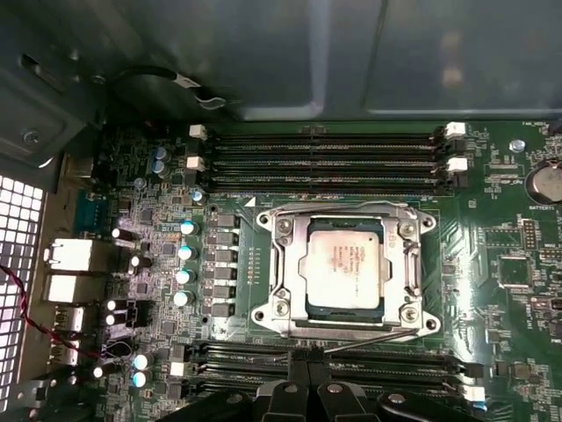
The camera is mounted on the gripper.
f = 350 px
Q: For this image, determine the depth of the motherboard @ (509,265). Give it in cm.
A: 18.9
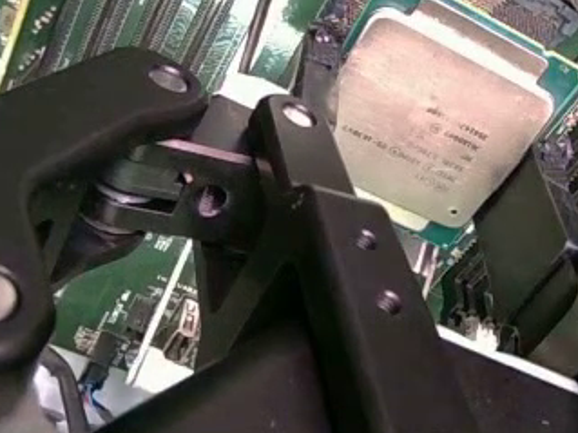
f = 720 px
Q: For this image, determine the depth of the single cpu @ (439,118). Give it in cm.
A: 14.2
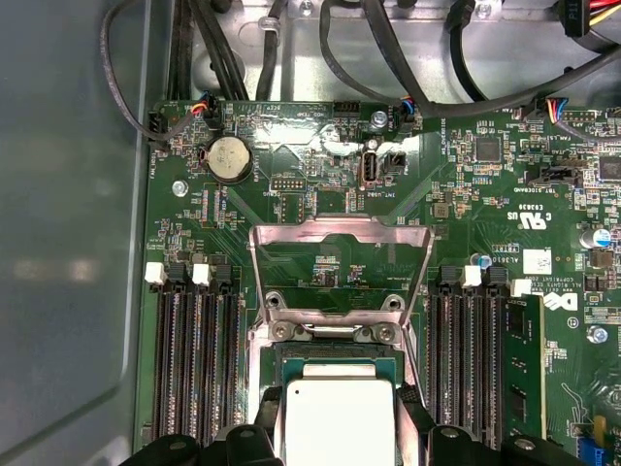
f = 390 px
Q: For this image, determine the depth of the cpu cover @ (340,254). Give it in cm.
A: 18.0
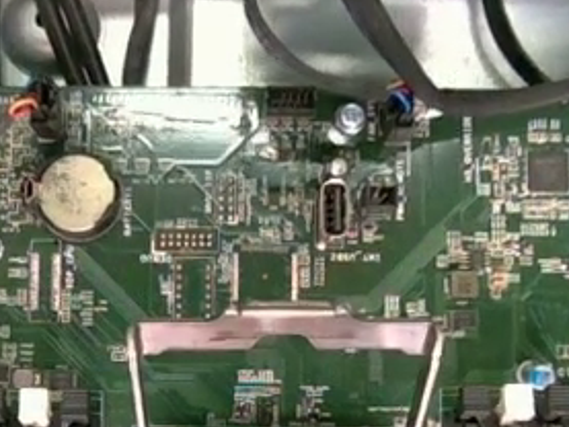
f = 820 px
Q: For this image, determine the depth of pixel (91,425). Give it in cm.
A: 19.5
